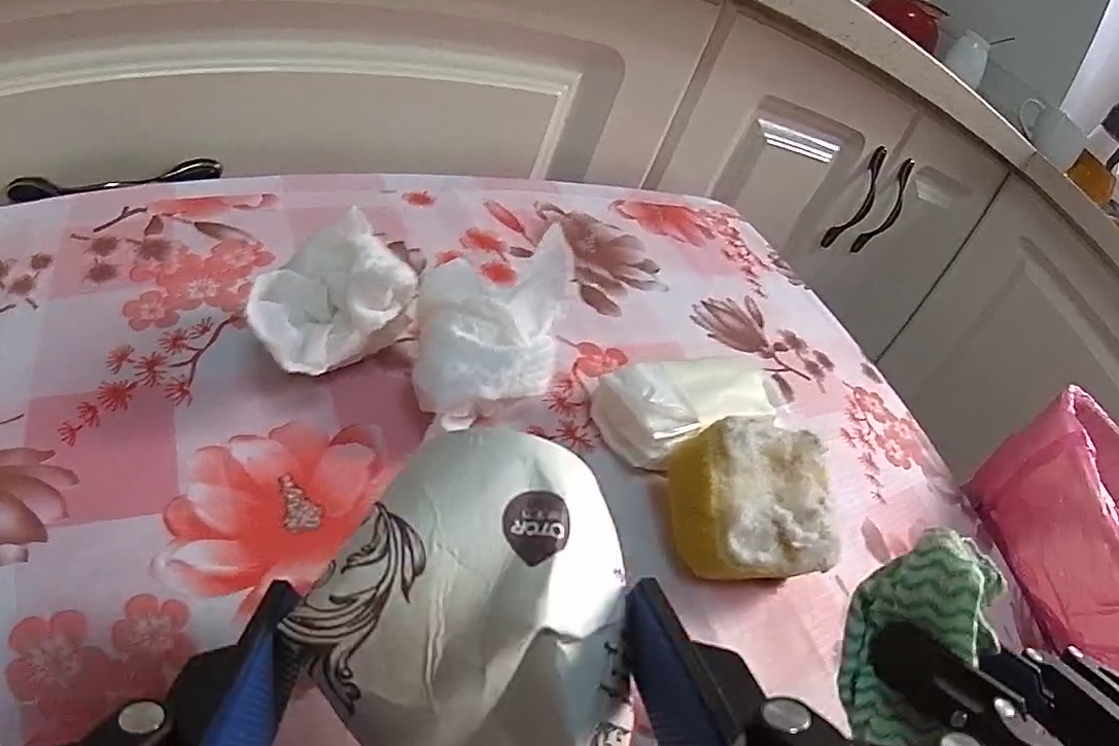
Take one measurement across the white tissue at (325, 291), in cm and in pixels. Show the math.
True size ≈ 4.5 cm
Edge pixels: (296, 253), (372, 352)
Size in pixels = sqrt((372 - 296)^2 + (352 - 253)^2) = 125 px
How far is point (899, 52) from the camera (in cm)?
34.9
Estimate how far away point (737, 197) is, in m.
0.48
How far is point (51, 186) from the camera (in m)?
0.28
